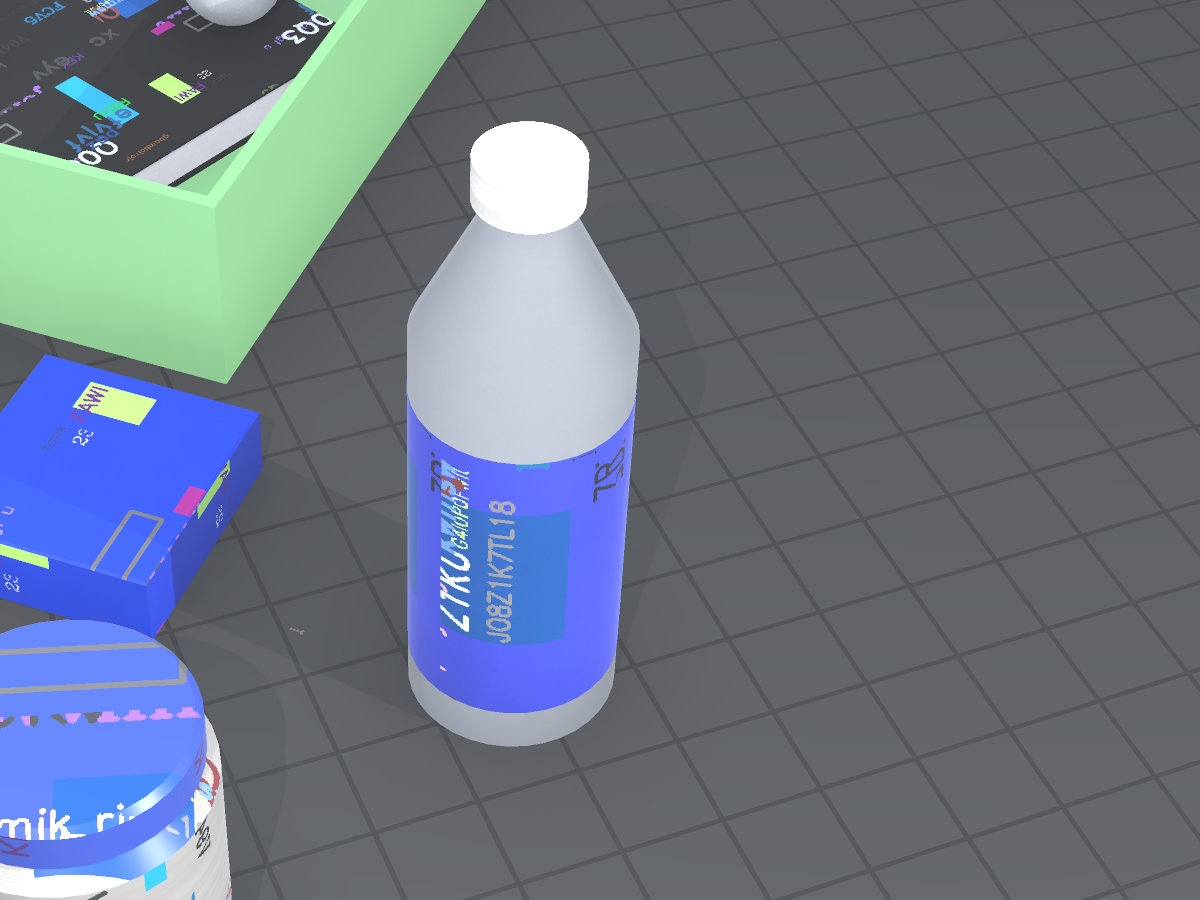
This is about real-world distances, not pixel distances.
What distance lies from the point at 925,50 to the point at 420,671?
39.5 cm

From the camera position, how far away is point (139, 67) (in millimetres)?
975

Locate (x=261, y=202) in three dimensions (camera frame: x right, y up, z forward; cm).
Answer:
(-11.2, 8.2, 86.8)

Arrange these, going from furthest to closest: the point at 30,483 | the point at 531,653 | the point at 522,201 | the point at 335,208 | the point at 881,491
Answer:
the point at 335,208 > the point at 881,491 > the point at 30,483 > the point at 531,653 > the point at 522,201

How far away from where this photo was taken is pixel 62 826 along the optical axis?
612 mm

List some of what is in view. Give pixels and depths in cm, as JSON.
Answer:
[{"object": "box", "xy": [115, 491], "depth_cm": 80.3}]

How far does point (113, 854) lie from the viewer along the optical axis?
622 mm

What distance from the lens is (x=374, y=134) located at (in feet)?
3.155

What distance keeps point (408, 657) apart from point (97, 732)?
0.537ft

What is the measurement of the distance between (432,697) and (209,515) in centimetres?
9.8

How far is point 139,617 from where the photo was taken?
2.583 ft

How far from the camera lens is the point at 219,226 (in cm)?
83.7

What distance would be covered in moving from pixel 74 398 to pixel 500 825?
20.3 cm

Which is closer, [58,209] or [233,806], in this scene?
[233,806]

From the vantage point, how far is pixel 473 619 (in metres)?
0.737

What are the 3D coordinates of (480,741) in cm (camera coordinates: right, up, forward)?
(-3.5, -8.6, 77.2)

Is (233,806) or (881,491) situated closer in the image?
(233,806)

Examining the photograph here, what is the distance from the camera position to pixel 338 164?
93.2cm
